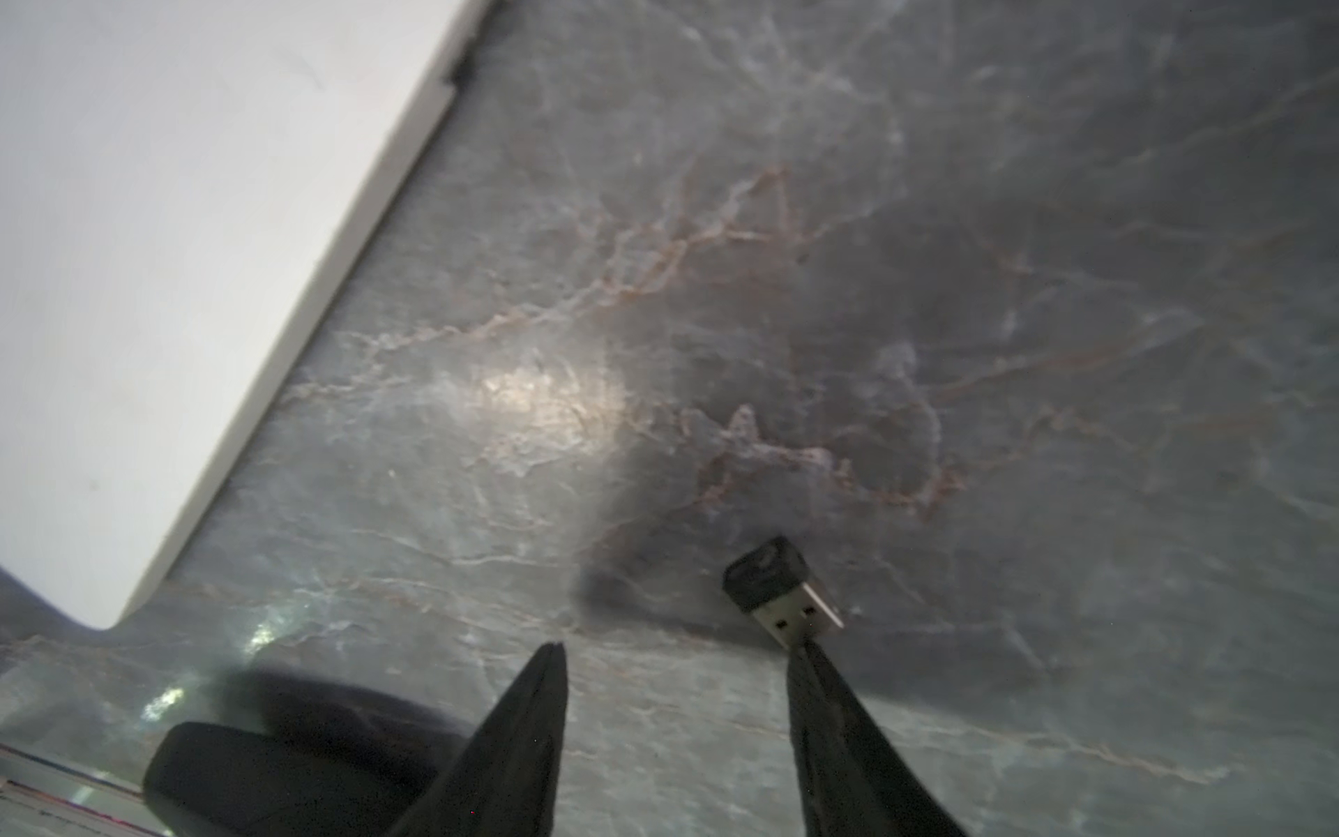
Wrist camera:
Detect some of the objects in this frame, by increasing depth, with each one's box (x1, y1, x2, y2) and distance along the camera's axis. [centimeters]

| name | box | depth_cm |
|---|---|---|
| black plastic object | [723, 536, 810, 613] | 8.5 |
| black plastic object | [144, 723, 415, 837] | 11.8 |

